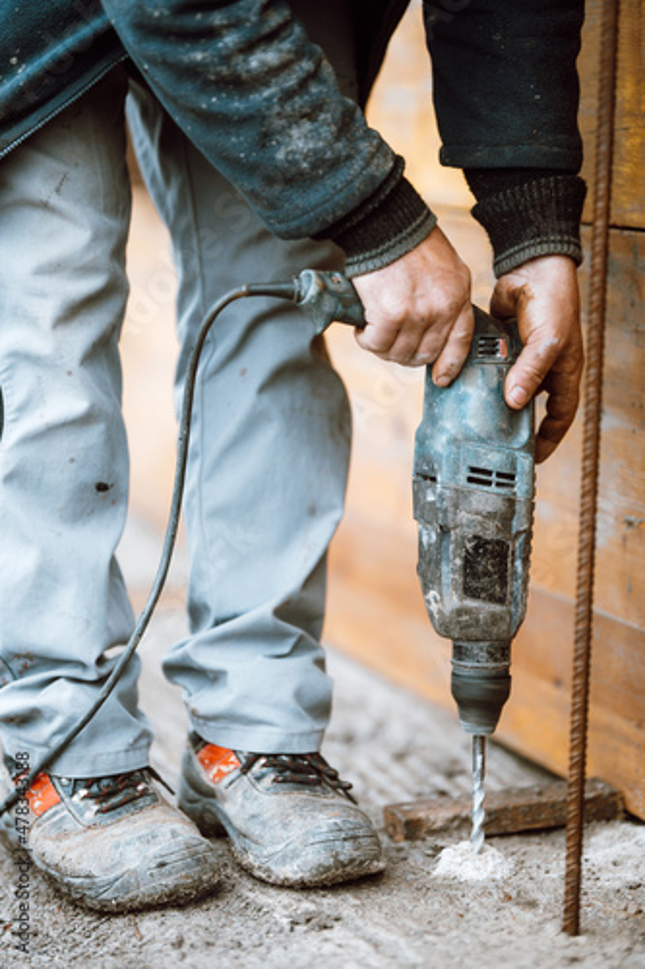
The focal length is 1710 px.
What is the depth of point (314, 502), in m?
2.30
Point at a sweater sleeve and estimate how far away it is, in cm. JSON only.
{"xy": [527, 214], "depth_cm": 207.5}
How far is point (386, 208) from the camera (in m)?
1.98
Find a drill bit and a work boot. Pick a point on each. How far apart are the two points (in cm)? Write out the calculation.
Drill bit: at (479, 791), depth ~ 214.1 cm
Work boot: at (279, 814), depth ~ 214.8 cm
Difference in the image plane ~ 25.1 cm
Depth difference = 214.8 - 214.1 = 0.7 cm
Distance = sqrt(difference in the image plane**2 + depth difference**2) = sqrt(25.1**2 + 0.7**2) = 25.1 cm
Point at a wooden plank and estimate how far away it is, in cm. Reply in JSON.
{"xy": [500, 811], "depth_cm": 234.7}
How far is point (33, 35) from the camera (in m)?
2.00
